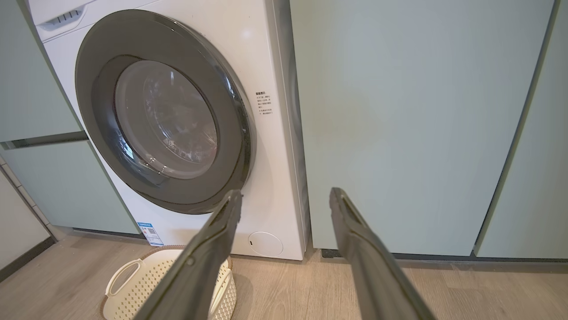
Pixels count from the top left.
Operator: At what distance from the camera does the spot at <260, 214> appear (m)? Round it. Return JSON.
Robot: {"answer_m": 0.63}
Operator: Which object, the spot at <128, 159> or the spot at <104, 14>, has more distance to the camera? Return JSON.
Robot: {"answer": "spot at <128, 159>"}
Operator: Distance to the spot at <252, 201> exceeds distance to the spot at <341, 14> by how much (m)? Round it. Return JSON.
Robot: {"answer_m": 0.23}
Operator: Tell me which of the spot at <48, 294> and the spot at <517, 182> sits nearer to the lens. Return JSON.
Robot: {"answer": "spot at <517, 182>"}
